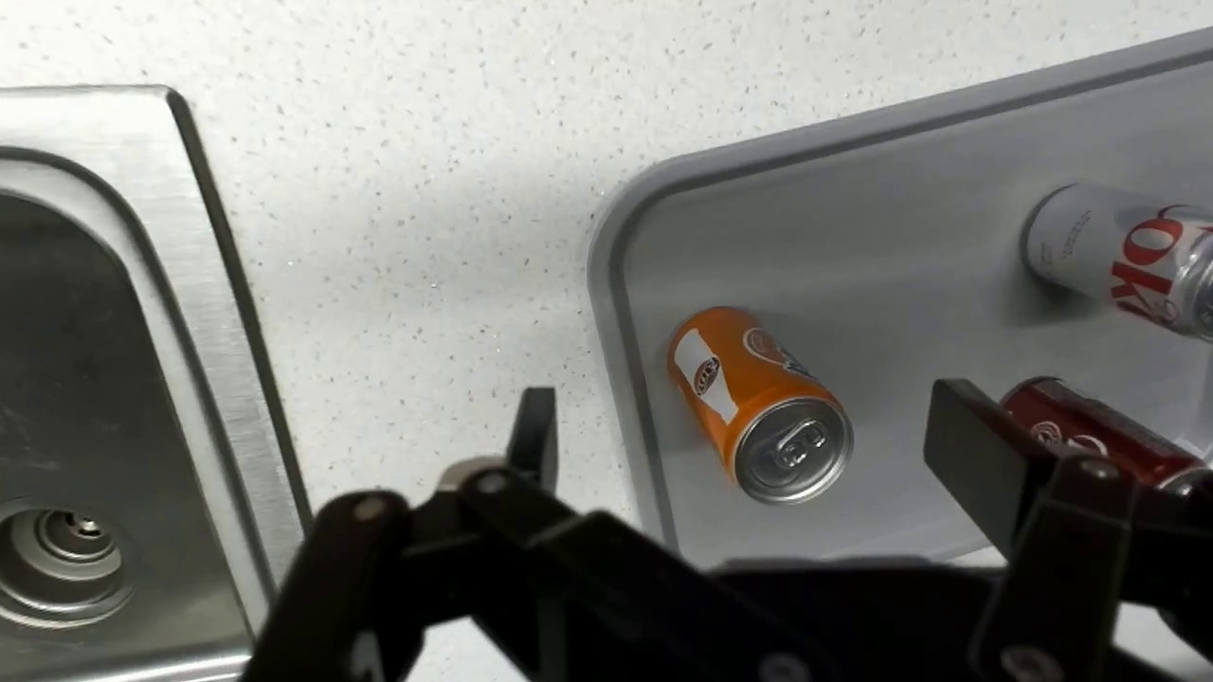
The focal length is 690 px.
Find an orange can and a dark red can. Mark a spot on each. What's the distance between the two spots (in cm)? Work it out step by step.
Orange can: pixel (748, 407), depth ≈ 29.0 cm
Dark red can: pixel (1091, 426), depth ≈ 38.7 cm
Offset across the image ≈ 21.2 cm
Depth offset = 38.7 − 29.0 = 9.7 cm
Total distance = √(offset across the image² + depth offset²) = √(21.2² + 9.7²) = 23.3 cm
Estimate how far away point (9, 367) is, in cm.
44.0
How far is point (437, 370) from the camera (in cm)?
36.1
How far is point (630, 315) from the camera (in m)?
0.368
